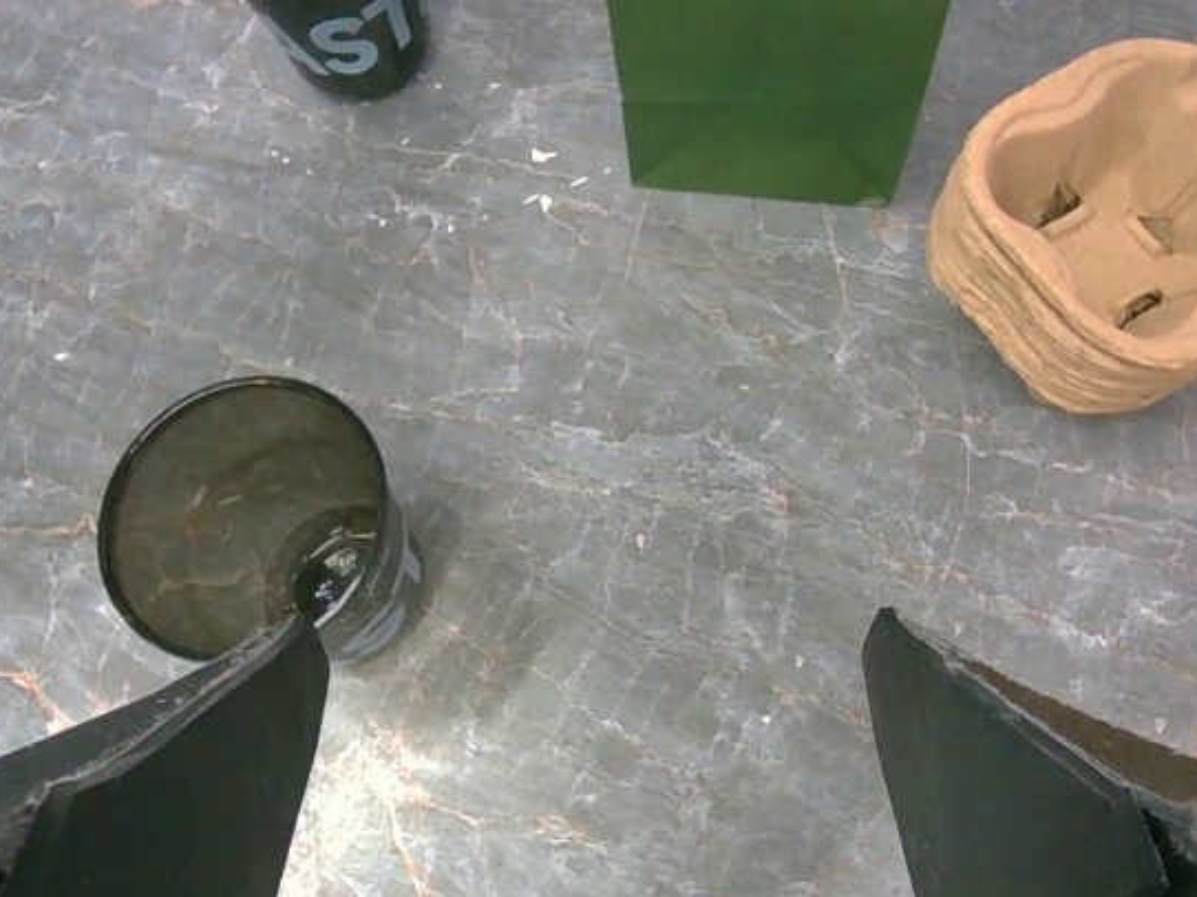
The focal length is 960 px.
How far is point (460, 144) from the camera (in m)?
0.43
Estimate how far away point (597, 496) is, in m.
0.37
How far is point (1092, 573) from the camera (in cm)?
34.1
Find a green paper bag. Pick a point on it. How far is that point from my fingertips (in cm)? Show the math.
Where the fingertips would meet: at (592, 640), depth ≈ 15.0 cm
Green paper bag: at (774, 87), depth ≈ 34.0 cm
Ahead = object depth - fingertip depth = 34.0 - 15.0 = 19.0 cm
Right of the fingertips ≈ 6.3 cm
Down from the fingertips ≈ -17.6 cm
Straight-line distance = √(ahead² + right² + down²) = √(19.0² + 6.3² + (-17.6)²) = 26.7 cm
